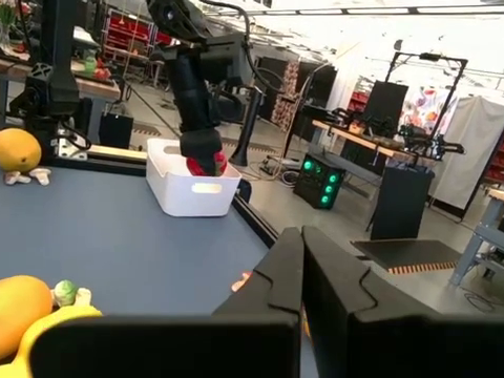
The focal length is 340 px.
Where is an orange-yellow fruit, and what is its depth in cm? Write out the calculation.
Location: (15, 146)
Edge pixels: (15, 128), (15, 170)
Span in pixels = 170 - 128 = 42 px
Actual span ≈ 6.9 cm
Distance from the camera = focal length * actual span / span in pixels = 340 * 6.9 / 42 = 55.9 cm
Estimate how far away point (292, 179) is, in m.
4.411
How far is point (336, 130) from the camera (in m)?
3.554
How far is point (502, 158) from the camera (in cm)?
487.7
